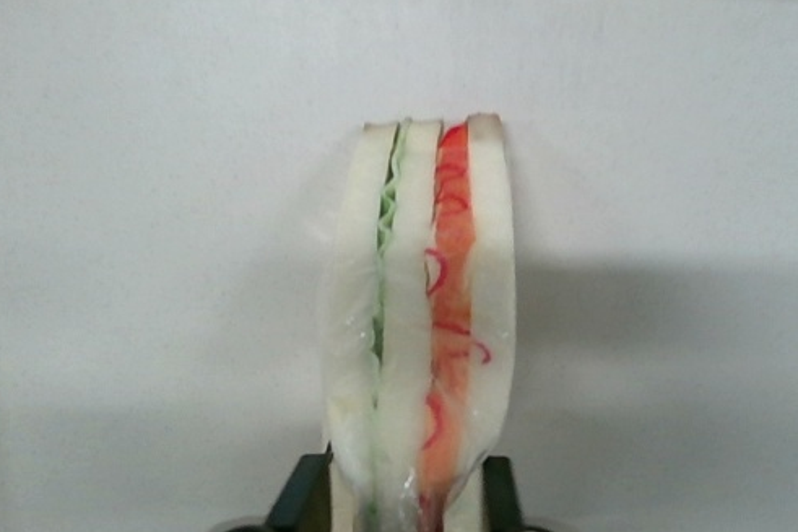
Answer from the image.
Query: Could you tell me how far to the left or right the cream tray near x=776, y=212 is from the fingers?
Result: Right 0.13 meters
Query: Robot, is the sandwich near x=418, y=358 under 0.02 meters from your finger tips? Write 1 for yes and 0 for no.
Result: 0
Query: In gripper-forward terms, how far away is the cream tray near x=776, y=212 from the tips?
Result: 0.07 meters
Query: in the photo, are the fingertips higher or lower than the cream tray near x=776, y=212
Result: Lower
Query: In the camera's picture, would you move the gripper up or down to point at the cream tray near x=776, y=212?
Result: Up
